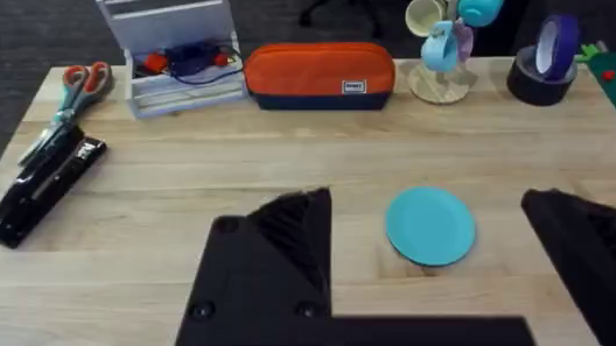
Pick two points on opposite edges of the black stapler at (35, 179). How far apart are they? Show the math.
True size ~ 6.0 cm
Edge pixels: (23, 168), (58, 200)
Apparent size = sqrt((58 - 23)**2 + (200 - 168)**2) = 47 px
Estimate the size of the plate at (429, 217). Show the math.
True size ~ 11.3 cm
Edge pixels: (386, 226), (474, 226)
Apparent size = 474 - 386 = 88 px
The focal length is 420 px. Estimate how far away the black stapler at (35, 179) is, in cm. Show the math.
Distance from the camera = focal length * true size / apparent size = 420 * 6.0 / 47 = 53.6 cm
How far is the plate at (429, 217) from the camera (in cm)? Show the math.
Distance from the camera = focal length * true size / apparent size = 420 * 11.3 / 88 = 53.9 cm
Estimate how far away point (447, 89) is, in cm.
70.0
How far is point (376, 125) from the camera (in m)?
0.665
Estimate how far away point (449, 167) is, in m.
0.616
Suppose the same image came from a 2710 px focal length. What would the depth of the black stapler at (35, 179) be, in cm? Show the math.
Distance from the camera = focal length * true size / apparent size = 2710 * 6.0 / 47 = 346.0 cm
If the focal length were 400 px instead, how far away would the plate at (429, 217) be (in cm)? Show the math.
Distance from the camera = focal length * true size / apparent size = 400 * 11.3 / 88 = 51.4 cm
